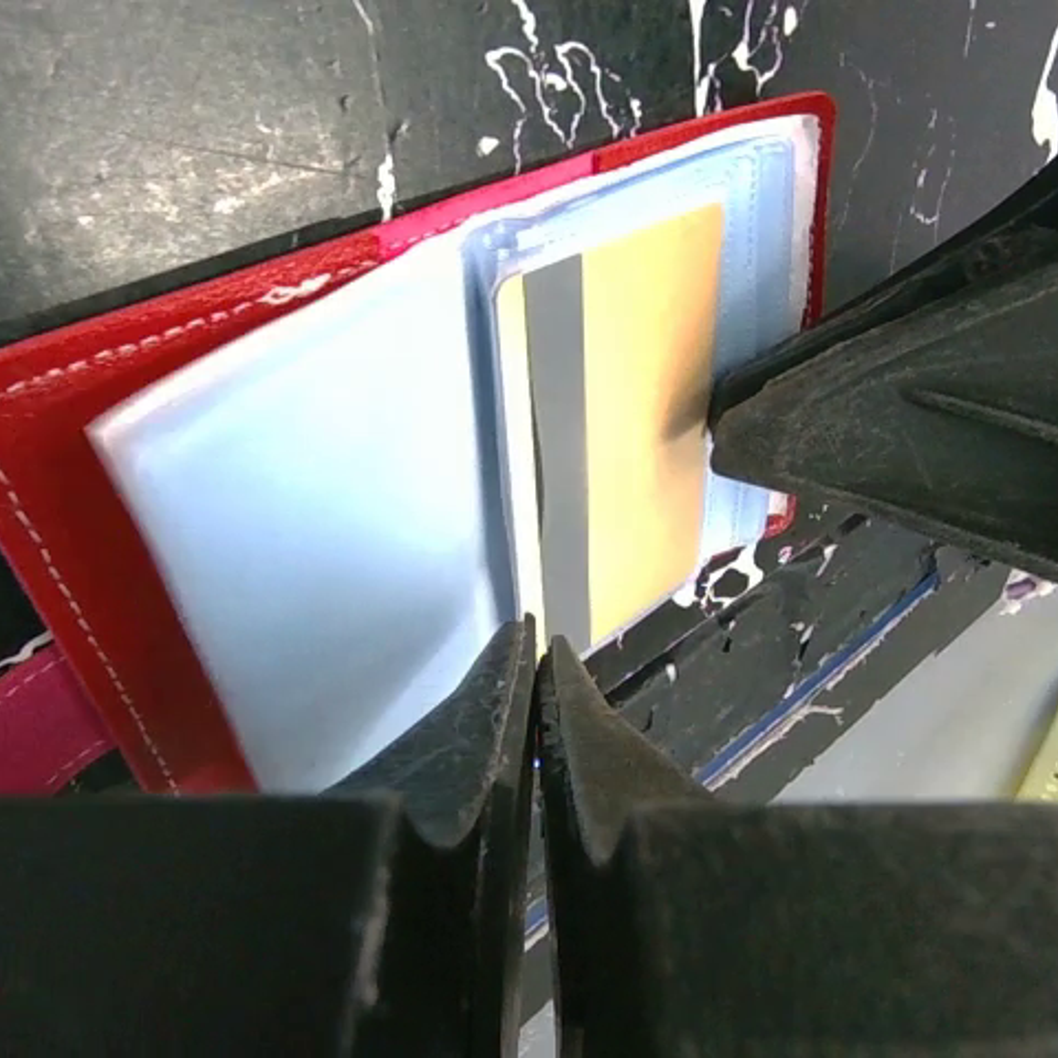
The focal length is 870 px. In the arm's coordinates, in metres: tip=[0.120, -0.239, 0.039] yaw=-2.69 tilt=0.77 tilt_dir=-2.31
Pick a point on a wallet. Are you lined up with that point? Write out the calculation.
Wallet: pixel (12, 413)
Spot straight below the gripper: (478, 601)
Offset right in the image ≈ -0.060 m
Offset up in the image ≈ 0.056 m
Image right, in the arm's axes = (cos(yaw), sin(yaw)) = (cos(-2.69), sin(-2.69)) = (-0.900, -0.436)
Image up, in the arm's axes = (-sin(yaw), cos(yaw)) = (0.436, -0.900)
Move = offset right · image right + offset up · image up = -0.060 · (-0.900, -0.436) + 0.056 · (0.436, -0.900) = (0.078, -0.024) m
New position = tip + move = (0.120, -0.239) + (0.078, -0.024) = (0.198, -0.263) m
Distance to move = √(0.078² + (-0.024)²) = 0.082 m
Lined up (within 0.02 m)? 0.082 ≥ 0.02, so no
